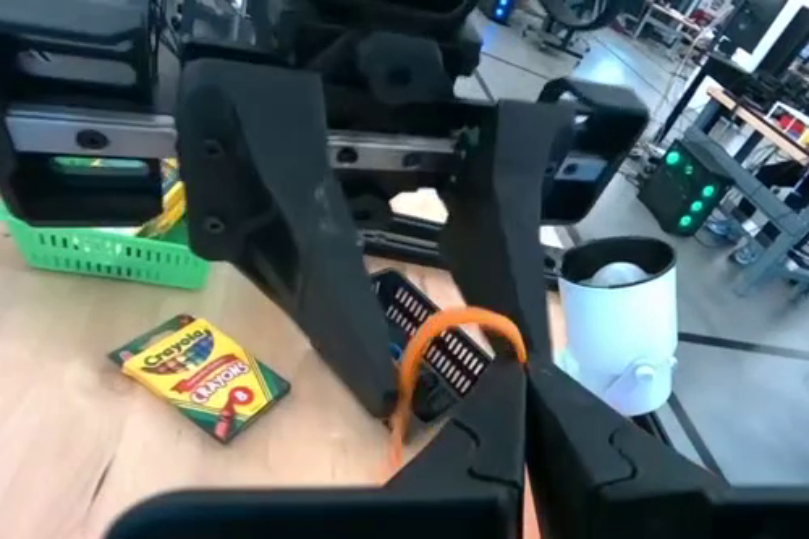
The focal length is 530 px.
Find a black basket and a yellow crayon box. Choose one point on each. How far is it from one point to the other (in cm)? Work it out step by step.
Black basket: pixel (455, 356), depth ~ 50.0 cm
Yellow crayon box: pixel (182, 358), depth ~ 40.4 cm
Gap across the image ~ 20.8 cm
Depth gap = 50.0 - 40.4 = 9.6 cm
Total distance = sqrt(gap across the image**2 + depth gap**2) = sqrt(20.8**2 + 9.6**2) = 22.9 cm
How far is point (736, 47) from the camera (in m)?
3.600
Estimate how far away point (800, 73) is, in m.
3.517
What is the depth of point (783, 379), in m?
2.692
